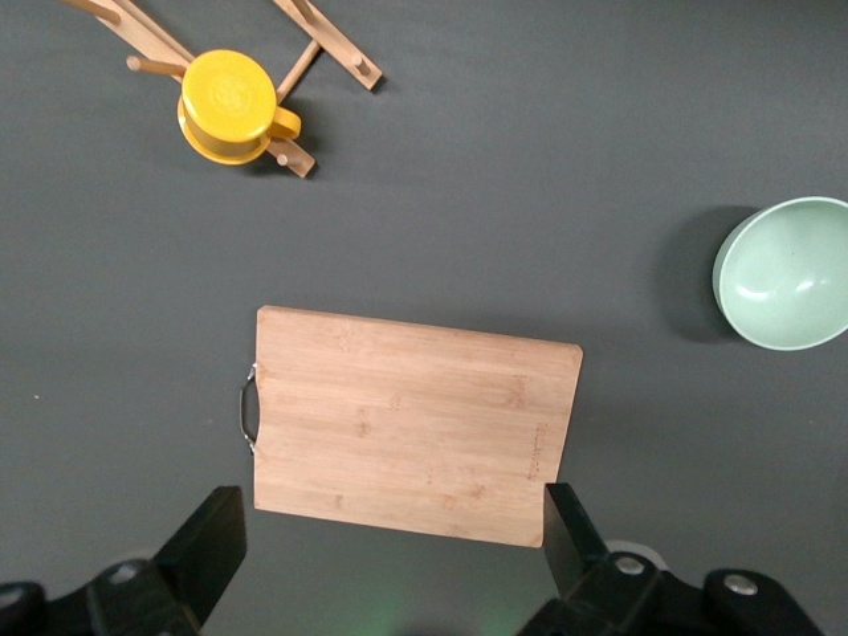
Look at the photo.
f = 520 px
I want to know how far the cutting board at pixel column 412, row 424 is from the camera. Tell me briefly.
Around 545 mm.
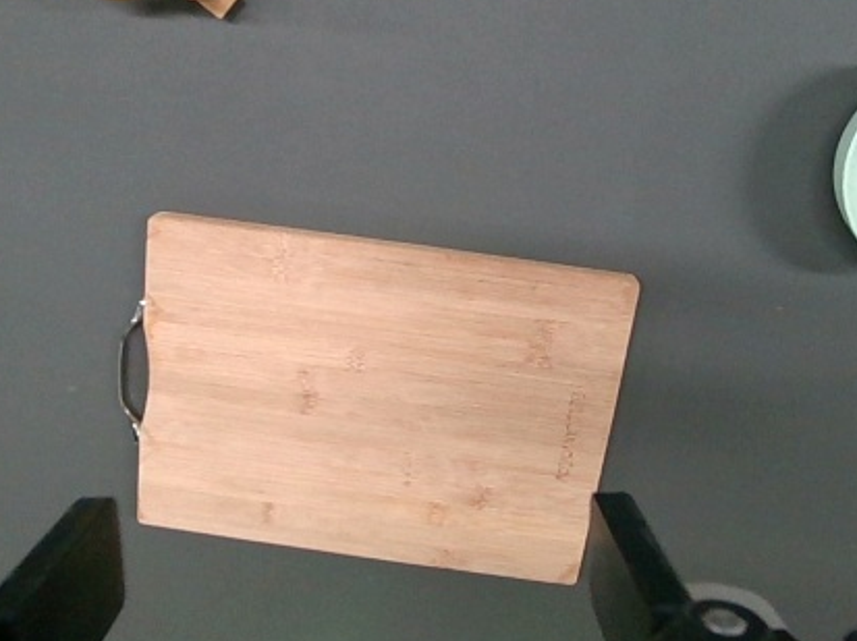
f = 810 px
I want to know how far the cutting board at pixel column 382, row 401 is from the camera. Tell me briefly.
Around 564 mm.
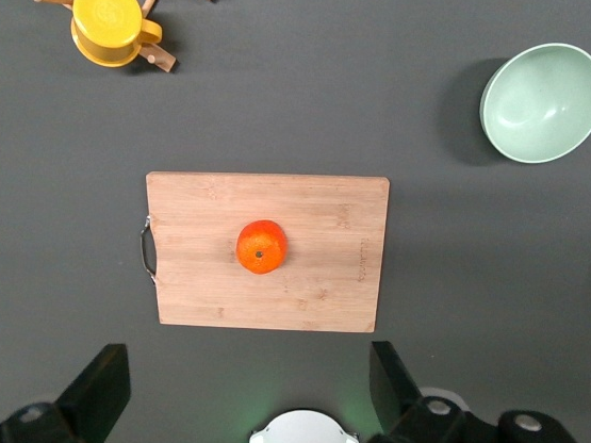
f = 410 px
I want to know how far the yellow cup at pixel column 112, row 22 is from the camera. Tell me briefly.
Around 422 mm.
